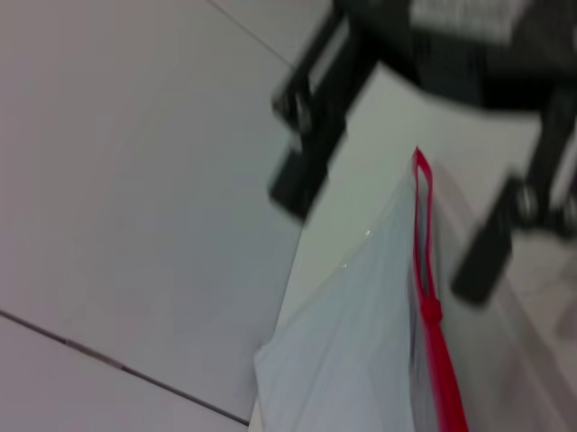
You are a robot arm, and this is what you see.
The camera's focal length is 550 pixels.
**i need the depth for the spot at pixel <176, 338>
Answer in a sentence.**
The spot at pixel <176, 338> sits about 44.4 cm away.

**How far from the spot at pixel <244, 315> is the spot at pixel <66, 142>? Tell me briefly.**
Roughly 20.8 cm in a straight line.

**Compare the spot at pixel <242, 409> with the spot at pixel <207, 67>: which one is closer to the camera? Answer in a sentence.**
The spot at pixel <242, 409> is in front.

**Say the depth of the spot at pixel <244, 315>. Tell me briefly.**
48.8 cm.

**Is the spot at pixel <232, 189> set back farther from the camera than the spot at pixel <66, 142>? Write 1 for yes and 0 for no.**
1

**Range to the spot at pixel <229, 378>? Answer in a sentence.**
That's 46.0 cm.

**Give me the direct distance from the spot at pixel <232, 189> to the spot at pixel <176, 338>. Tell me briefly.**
About 15.4 cm apart.

